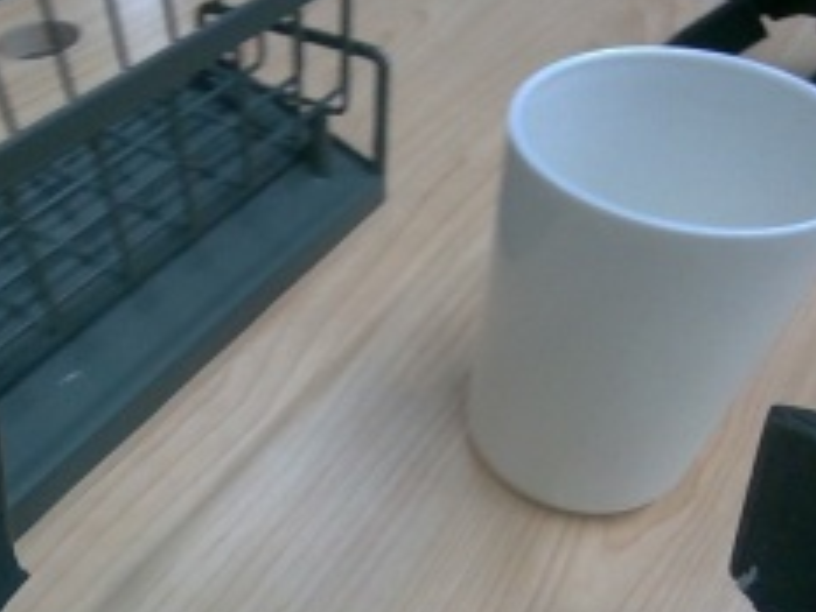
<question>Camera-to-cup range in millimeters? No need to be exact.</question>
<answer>roughly 146 mm</answer>
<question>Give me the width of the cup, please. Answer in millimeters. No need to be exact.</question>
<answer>roughly 68 mm</answer>
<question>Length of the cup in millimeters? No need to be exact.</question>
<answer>roughly 117 mm</answer>
